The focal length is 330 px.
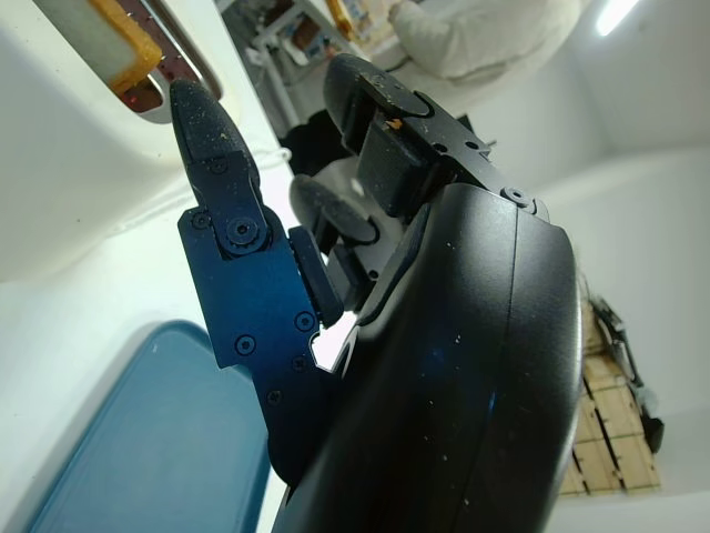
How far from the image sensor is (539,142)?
3.186 metres

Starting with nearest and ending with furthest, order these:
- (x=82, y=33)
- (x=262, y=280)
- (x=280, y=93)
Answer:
(x=262, y=280) → (x=82, y=33) → (x=280, y=93)

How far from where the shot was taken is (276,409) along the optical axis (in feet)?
0.229

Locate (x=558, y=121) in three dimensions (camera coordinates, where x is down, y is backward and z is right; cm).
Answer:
(-130.5, -311.3, 202.6)

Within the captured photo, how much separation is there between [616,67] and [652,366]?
8.467ft

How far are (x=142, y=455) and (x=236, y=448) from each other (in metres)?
0.086

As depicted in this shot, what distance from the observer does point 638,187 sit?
9.133 ft

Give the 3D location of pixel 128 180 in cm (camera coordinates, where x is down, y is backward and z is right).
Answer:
(-3.6, -15.1, -9.8)

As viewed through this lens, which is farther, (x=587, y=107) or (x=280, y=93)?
(x=587, y=107)

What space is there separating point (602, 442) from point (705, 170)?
7.959 ft

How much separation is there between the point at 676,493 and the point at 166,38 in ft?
14.006

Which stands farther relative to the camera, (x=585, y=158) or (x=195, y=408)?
(x=585, y=158)

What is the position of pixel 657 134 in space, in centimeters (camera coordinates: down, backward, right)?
(-108.9, -282.1, 272.8)

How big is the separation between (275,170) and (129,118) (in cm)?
41.5

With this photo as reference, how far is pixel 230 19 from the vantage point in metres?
2.232

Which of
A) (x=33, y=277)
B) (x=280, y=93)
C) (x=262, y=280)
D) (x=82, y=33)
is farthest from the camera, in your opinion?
(x=280, y=93)

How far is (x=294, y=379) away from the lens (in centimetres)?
7.1

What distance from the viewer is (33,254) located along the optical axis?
185 millimetres

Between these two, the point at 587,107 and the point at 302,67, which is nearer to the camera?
the point at 302,67

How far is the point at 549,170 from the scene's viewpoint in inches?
127.05

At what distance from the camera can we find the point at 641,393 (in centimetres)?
284.9

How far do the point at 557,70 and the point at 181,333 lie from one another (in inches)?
152.40

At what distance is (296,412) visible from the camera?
70mm
